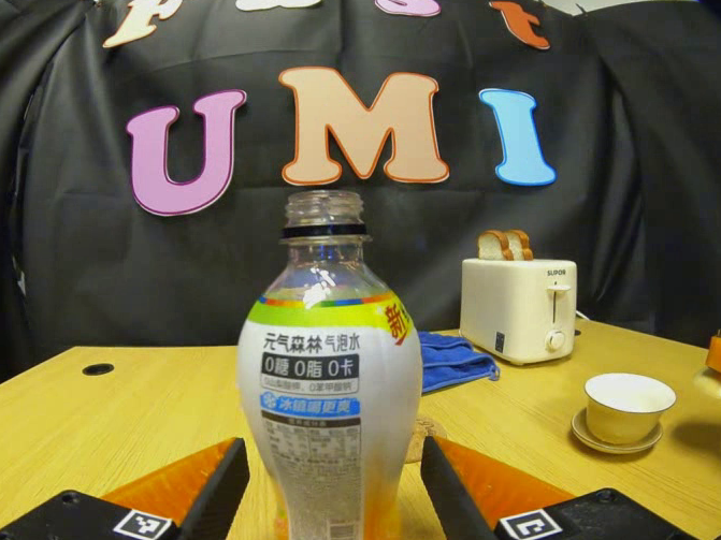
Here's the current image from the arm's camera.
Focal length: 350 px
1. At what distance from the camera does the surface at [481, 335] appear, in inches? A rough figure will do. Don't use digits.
twenty inches
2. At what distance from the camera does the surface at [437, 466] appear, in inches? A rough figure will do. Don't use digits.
five inches
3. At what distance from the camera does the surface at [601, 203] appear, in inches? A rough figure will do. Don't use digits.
twenty-seven inches
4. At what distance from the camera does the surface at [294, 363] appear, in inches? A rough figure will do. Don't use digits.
three inches
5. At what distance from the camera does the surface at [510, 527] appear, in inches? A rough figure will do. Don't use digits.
two inches
